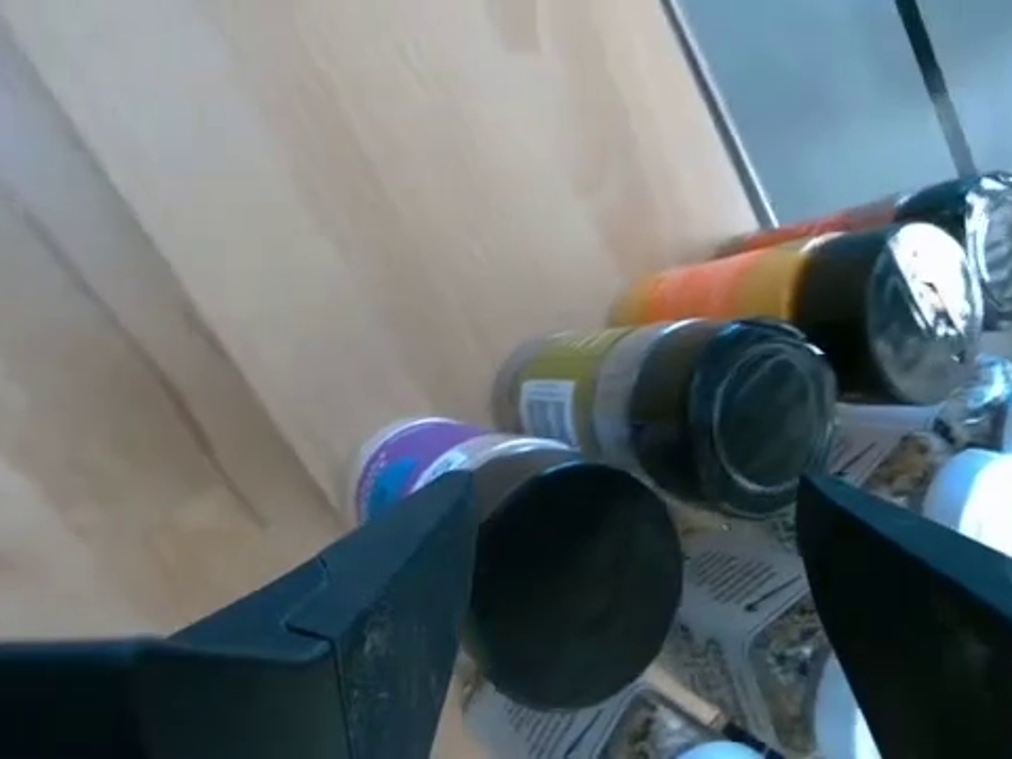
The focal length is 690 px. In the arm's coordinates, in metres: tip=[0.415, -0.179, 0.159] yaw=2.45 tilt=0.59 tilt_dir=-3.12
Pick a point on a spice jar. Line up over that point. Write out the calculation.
Spice jar: pixel (574, 599)
Where the gripper would land: (598, 488)
Gap right in the picture ~ -0.005 m
Gap up in the picture ~ -0.019 m
Picture right, in the arm's axes = (cos(yaw), sin(yaw)) = (cos(2.45), sin(2.45)) = (-0.770, 0.638)
Picture up, in the arm's axes = (-sin(yaw), cos(yaw)) = (-0.638, -0.770)
Move = gap right * picture right + gap up * picture up = -0.005 * (-0.770, 0.638) + (-0.019) * (-0.638, -0.770) = (0.016, 0.011) m
Target = tip + move = (0.415, -0.179) + (0.016, 0.011) = (0.431, -0.168) m
Length of the move = sqrt(0.016**2 + 0.011**2) = 0.019 m
Already lined up (within 0.02 m)? 0.019 < 0.02, so yes
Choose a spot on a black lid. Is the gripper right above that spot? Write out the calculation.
Black lid: pixel (762, 382)
Where the gripper would land: (598, 488)
Gap right in the picture ~ 0.043 m
Gap up in the picture ~ 0.019 m
Picture right, in the arm's axes = (cos(yaw), sin(yaw)) = (cos(2.45), sin(2.45)) = (-0.770, 0.638)
Picture up, in the arm's axes = (-sin(yaw), cos(yaw)) = (-0.638, -0.770)
Move = gap right * picture right + gap up * picture up = 0.043 * (-0.770, 0.638) + 0.019 * (-0.638, -0.770) = (-0.045, 0.013) m
Target = tip + move = (0.415, -0.179) + (-0.045, 0.013) = (0.370, -0.166) m
Length of the move = sqrt((-0.045)**2 + 0.013**2) = 0.047 m
Lined up (within 0.02 m)? 0.047 >= 0.02, so no
